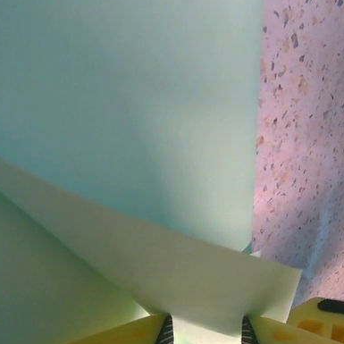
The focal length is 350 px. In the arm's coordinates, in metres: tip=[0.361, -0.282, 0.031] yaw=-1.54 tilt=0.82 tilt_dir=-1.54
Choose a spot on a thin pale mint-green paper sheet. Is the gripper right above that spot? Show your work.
Thin pale mint-green paper sheet: at (96, 107)
Where the gripper would land: (190, 319)
Error right in the picture ~ -0.012 m
Error up in the picture ~ 0.058 m
Picture right, in the arm's axes = (cos(yaw), sin(yaw)) = (cos(-1.54), sin(-1.54)) = (0.031, -1.000)
Picture up, in the arm's axes = (-sin(yaw), cos(yaw)) = (1.000, 0.031)
Move = error right * picture right + error up * picture up = -0.012 * (0.031, -1.000) + 0.058 * (1.000, 0.031) = (0.058, 0.014) m
New position = tip + move = (0.361, -0.282) + (0.058, 0.014) = (0.419, -0.268) m
Length of the move = sqrt(0.058**2 + 0.014**2) = 0.060 m
Lined up (within 0.02 m)? 0.060 >= 0.02, so no
